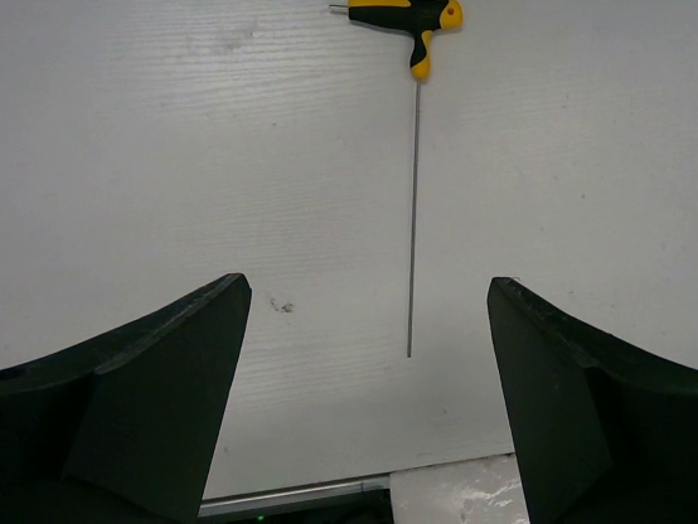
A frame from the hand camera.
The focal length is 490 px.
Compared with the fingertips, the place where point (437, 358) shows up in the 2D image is lower.
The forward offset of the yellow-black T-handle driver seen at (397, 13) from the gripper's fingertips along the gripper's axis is 24 centimeters.
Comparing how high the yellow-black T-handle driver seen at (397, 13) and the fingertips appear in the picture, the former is higher.
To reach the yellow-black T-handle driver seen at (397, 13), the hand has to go right.
